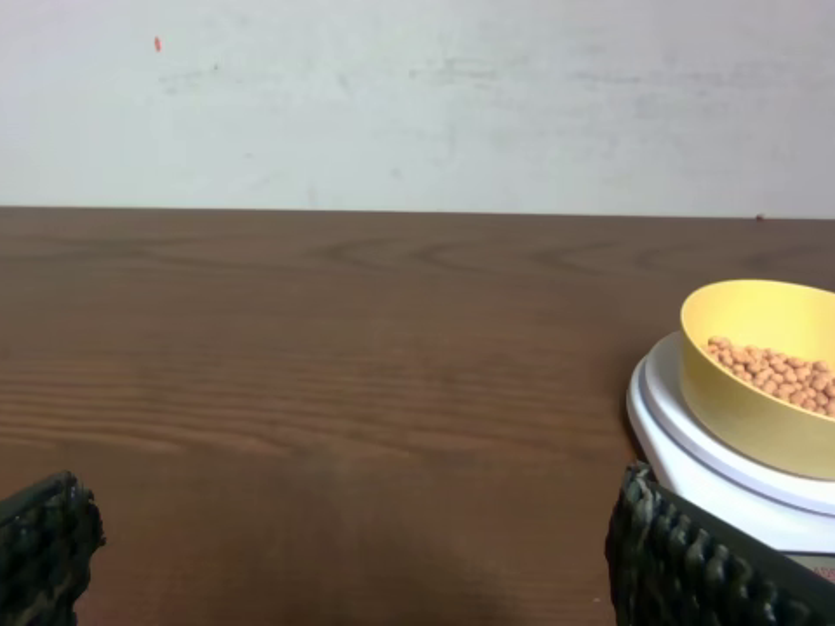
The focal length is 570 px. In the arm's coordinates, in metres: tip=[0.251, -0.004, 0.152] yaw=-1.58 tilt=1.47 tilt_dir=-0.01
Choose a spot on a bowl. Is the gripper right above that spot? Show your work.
Bowl: at (795, 376)
Spot straight below the gripper: below the picture
Offset right in the picture ≈ 0.240 m
Offset up in the picture ≈ 0.177 m
Picture right, in the arm's axes = (cos(yaw), sin(yaw)) = (cos(-1.58), sin(-1.58)) = (-0.009, -1.000)
Picture up, in the arm's axes = (-sin(yaw), cos(yaw)) = (1.000, -0.009)
Move = offset right × picture right + offset up × picture up = 0.240 × (-0.009, -1.000) + 0.177 × (1.000, -0.009) = (0.175, -0.242) m
New position = tip + move = (0.251, -0.004) + (0.175, -0.242) = (0.426, -0.246) m
Length of the move = √(0.175² + (-0.242)²) = 0.299 m
Lined up (within 0.02 m)? 0.299 ≥ 0.02, so no
